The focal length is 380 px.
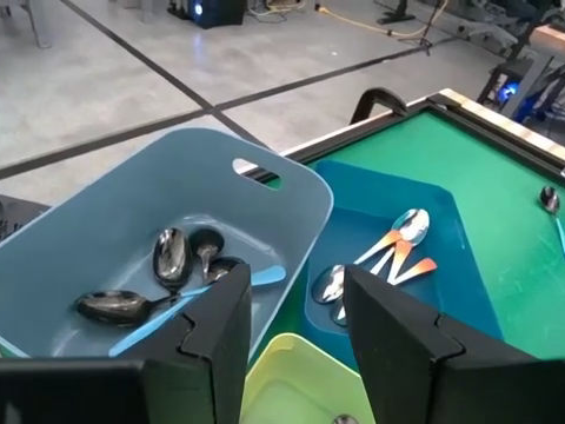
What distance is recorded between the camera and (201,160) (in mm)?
405

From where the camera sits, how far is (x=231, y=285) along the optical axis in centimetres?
8.9

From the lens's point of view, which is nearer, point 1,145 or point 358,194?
point 358,194

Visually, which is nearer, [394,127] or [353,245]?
[353,245]

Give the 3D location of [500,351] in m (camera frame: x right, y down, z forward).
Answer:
(0.035, 0.022, 0.062)

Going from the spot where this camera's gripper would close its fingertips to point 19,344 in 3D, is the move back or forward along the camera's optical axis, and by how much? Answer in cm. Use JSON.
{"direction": "forward", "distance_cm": 15.5}

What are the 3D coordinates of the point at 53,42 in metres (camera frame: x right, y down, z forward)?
(-1.463, -1.080, 2.351)

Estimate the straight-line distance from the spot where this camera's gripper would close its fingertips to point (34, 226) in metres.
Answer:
0.237

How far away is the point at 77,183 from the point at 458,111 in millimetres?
1420

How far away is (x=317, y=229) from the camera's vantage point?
35.8 cm

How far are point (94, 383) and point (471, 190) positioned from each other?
0.700m

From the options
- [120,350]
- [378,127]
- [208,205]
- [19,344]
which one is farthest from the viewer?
[378,127]

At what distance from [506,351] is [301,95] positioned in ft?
8.361

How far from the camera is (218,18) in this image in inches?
118.45

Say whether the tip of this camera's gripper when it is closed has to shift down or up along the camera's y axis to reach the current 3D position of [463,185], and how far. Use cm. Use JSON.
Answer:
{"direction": "up", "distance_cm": 6.5}

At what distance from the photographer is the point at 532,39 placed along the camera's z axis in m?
1.710

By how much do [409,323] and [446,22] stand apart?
16.060ft

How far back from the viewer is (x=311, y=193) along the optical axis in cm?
36.8

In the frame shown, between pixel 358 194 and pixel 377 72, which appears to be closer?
pixel 358 194

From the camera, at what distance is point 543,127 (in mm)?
2484

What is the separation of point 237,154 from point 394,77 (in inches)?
115.70

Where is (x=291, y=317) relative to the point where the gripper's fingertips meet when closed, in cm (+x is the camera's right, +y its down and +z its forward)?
(0.4, 8.7, 27.9)

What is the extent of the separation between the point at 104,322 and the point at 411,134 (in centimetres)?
63.4

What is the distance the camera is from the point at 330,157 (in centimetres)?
63.4

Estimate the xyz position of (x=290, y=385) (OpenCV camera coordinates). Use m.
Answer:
(0.007, 0.156, 0.341)

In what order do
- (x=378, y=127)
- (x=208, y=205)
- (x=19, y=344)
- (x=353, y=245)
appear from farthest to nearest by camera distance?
(x=378, y=127), (x=353, y=245), (x=208, y=205), (x=19, y=344)

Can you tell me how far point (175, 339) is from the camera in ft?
0.208
